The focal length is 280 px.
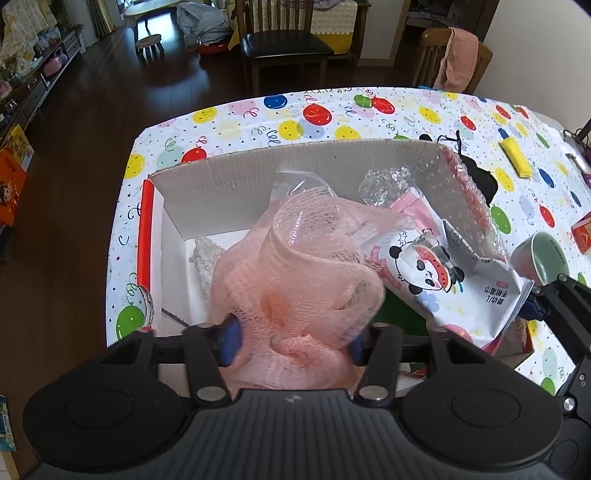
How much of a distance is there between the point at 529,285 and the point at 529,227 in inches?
12.13

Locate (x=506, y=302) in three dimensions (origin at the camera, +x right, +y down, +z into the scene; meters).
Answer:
(0.129, 0.034, 0.127)

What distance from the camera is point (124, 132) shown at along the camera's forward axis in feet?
4.55

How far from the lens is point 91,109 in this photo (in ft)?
5.04

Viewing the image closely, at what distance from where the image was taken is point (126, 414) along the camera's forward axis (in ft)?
0.14

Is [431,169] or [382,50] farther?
[382,50]

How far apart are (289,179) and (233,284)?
146 millimetres

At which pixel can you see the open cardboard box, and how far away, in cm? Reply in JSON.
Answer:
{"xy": [236, 185], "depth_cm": 23.2}

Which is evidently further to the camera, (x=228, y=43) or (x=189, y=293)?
(x=228, y=43)

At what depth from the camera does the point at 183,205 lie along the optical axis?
234 mm

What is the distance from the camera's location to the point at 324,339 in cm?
10.4

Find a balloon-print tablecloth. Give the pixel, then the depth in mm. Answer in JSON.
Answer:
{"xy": [332, 122], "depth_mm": 379}

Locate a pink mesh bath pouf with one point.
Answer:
[296, 273]

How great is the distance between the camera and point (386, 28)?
145.8 cm

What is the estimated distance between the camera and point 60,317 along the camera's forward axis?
871 millimetres

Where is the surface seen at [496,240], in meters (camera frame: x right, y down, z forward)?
(0.163, -0.004, 0.178)

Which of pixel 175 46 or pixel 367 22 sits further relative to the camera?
pixel 175 46

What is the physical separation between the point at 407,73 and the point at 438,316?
7.521 feet

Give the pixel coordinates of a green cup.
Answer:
(547, 259)

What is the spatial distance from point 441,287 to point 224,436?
15.4 centimetres

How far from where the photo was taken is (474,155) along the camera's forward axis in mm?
372
